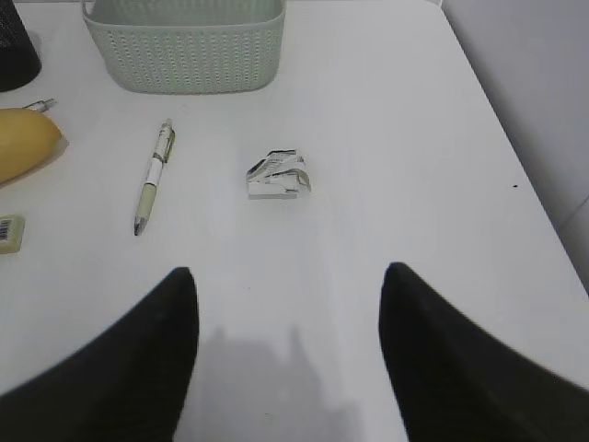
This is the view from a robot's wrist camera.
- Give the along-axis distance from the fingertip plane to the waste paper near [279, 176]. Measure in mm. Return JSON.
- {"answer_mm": 305}
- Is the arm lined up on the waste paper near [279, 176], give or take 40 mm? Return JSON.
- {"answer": false}
